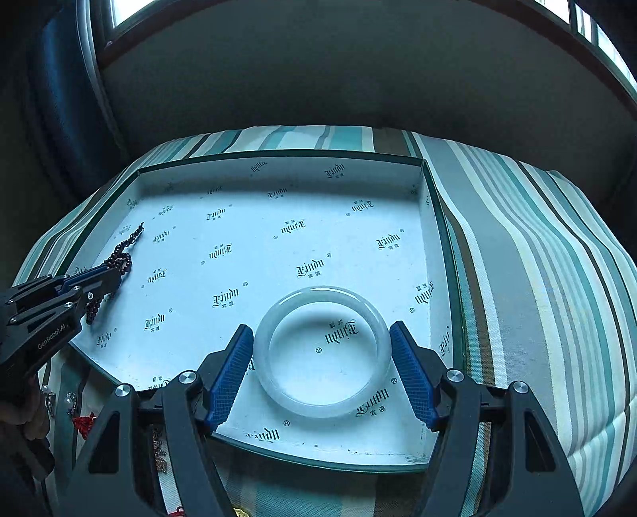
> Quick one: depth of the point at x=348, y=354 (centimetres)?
12 centimetres
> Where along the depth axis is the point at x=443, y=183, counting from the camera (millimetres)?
242 millimetres
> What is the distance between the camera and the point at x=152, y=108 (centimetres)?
49 centimetres
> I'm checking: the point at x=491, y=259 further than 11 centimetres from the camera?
Yes
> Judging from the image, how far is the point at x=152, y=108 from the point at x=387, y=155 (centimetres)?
76 centimetres
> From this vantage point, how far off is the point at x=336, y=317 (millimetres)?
137 millimetres
